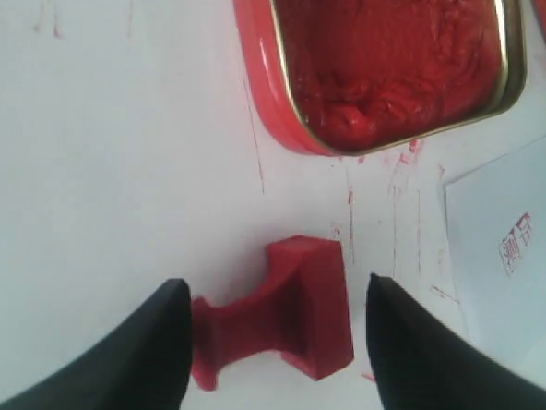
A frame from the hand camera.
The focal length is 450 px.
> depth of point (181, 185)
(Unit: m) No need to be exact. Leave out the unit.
0.14
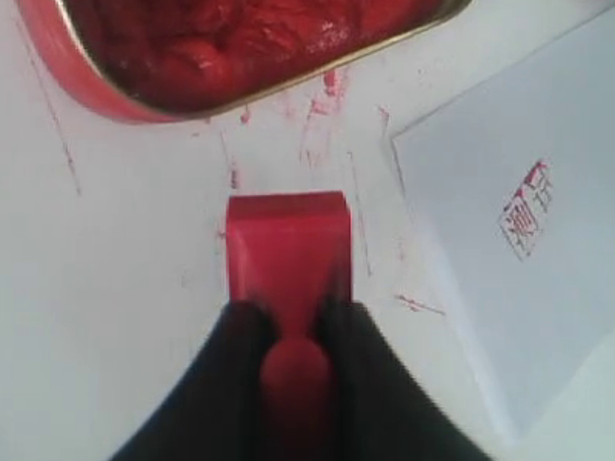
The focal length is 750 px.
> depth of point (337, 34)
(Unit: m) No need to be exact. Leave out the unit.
0.19
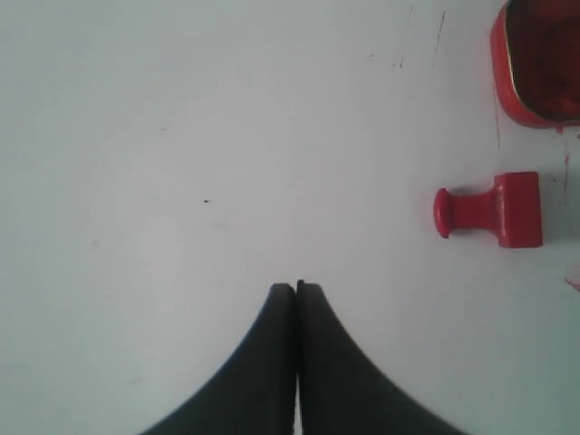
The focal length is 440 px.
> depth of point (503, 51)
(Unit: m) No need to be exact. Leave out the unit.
0.25
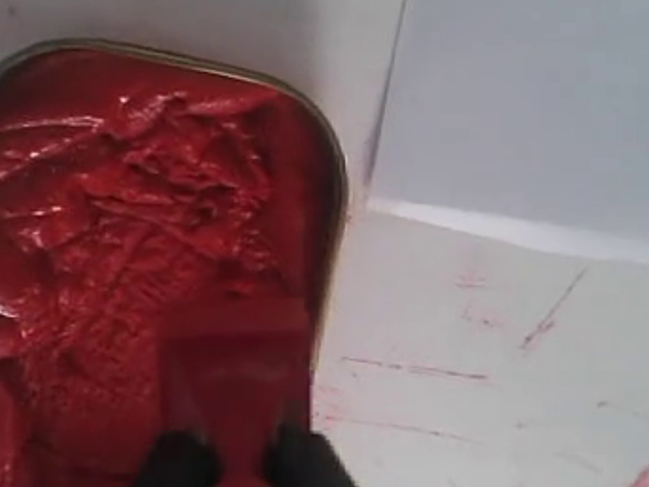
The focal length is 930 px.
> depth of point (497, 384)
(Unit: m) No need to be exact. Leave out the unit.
0.23
